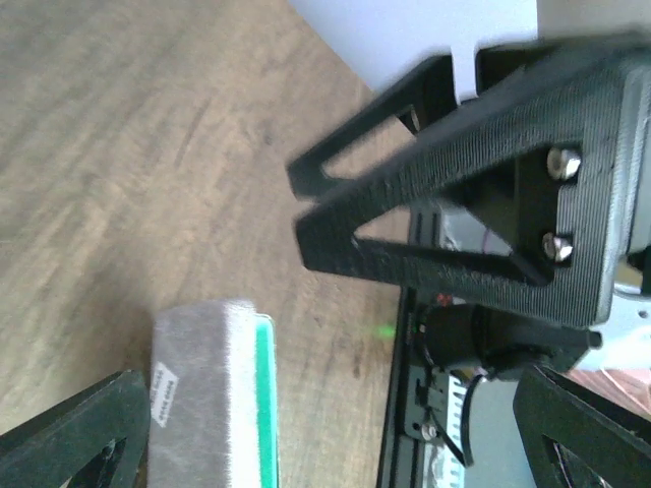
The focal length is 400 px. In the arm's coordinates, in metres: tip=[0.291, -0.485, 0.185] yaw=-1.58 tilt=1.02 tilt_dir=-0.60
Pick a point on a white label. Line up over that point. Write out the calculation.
White label: at (164, 380)
Where the gripper would land: (119, 394)
Offset right in the image: about 0.010 m
Offset up in the image: about 0.006 m
Image right, in the arm's axes = (cos(yaw), sin(yaw)) = (cos(-1.58), sin(-1.58)) = (-0.009, -1.000)
Image up, in the arm's axes = (-sin(yaw), cos(yaw)) = (1.000, -0.009)
Move = offset right * image right + offset up * image up = 0.010 * (-0.009, -1.000) + 0.006 * (1.000, -0.009) = (0.006, -0.010) m
Target = tip + move = (0.291, -0.485) + (0.006, -0.010) = (0.297, -0.495) m
Length of the move = sqrt(0.006^2 + (-0.010)^2) = 0.012 m
Lined up already (within 0.02 m)? 0.012 < 0.02, so yes
